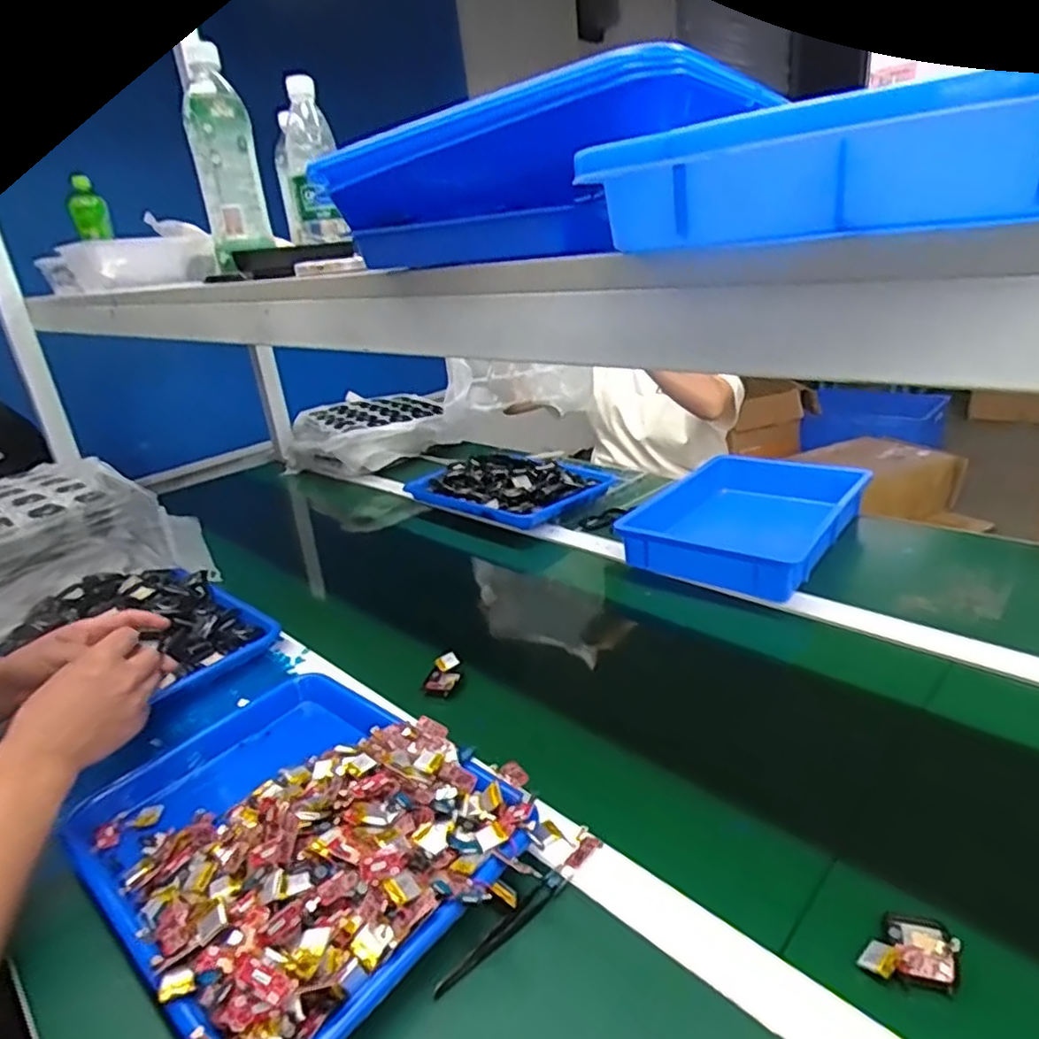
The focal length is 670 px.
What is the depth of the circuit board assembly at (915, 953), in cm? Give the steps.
Edge pixels: (857, 956), (960, 976)
Real size ≈ 6.4 cm
Apparent size = √((960 − 857)² + (976 − 956)²) = 105 px
Depth = focal length × real size / apparent size = 670 × 6.4 / 105 = 40.8 cm
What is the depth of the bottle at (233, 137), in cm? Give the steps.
Edge pixels: (195, 32), (247, 249)
Real size ≈ 23.4 cm
Apparent size = √((247 − 195)² + (249 − 32)²) = 223 px
Depth = focal length × real size / apparent size = 670 × 23.4 / 223 = 70.3 cm
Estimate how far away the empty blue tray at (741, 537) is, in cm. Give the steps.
Edge pixels: (625, 515), (837, 539)
Real size ≈ 31.5 cm
Apparent size = √((837 − 625)² + (539 − 515)²) = 213 px
Depth = focal length × real size / apparent size = 670 × 31.5 / 213 = 99.1 cm
